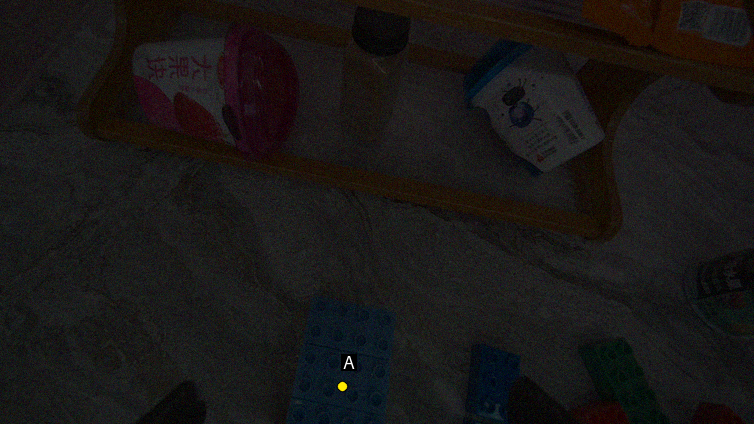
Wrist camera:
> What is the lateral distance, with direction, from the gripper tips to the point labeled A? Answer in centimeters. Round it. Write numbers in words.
One centimetre left
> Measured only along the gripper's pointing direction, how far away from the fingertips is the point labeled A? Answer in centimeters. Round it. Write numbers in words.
Eight centimetres
